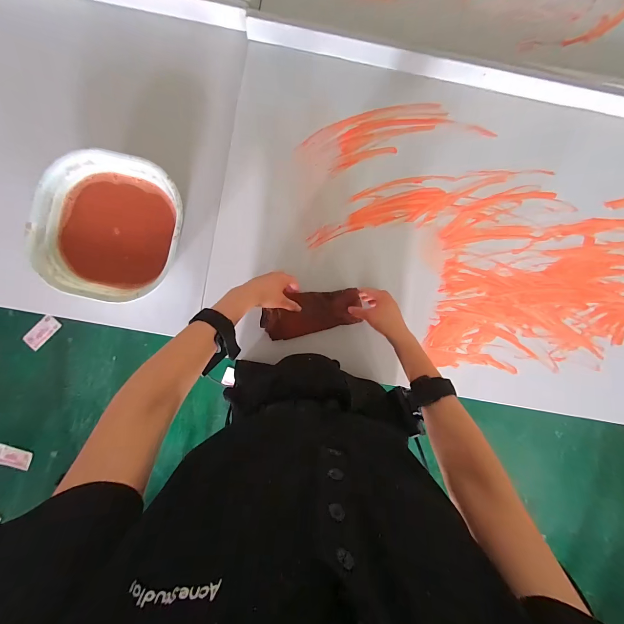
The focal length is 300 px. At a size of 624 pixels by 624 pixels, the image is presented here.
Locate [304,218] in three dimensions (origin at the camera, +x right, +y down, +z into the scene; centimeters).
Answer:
(-1.4, -17.4, 55.7)

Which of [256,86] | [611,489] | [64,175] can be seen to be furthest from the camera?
[611,489]

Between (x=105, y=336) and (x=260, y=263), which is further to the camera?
(x=105, y=336)

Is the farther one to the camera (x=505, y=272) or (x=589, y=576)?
(x=589, y=576)

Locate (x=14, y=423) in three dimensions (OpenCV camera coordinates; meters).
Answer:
(-1.229, 0.462, 1.234)

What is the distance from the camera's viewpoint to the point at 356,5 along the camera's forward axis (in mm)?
561

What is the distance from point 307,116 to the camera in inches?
22.02

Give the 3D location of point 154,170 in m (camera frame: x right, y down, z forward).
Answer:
(-0.261, -0.234, 0.493)

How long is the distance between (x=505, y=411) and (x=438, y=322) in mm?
1140

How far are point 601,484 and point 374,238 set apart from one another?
1606 millimetres

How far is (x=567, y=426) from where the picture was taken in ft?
4.207

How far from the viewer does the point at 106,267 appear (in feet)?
1.691

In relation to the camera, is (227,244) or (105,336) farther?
(105,336)

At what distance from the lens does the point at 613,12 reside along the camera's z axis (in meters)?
0.565

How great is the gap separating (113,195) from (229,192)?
7.65 inches

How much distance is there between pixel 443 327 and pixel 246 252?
41.1 cm

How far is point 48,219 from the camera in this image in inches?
19.30

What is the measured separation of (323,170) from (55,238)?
0.480 meters

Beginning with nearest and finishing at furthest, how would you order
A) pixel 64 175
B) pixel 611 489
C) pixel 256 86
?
pixel 64 175 < pixel 256 86 < pixel 611 489

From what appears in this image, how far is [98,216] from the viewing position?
0.510m

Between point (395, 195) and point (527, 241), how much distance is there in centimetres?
28.1

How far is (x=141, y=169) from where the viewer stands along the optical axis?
494mm

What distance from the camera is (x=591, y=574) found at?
1298 mm
